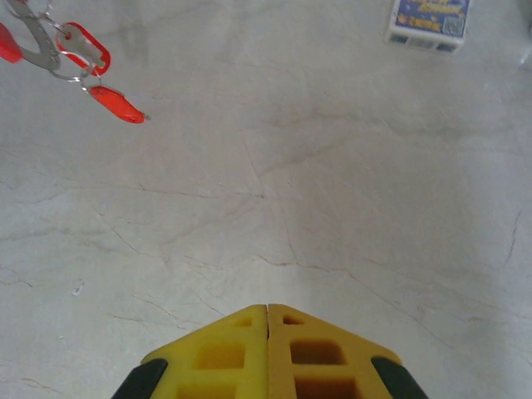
the red oblong plastic key tag near (111,99) real width: 15 mm
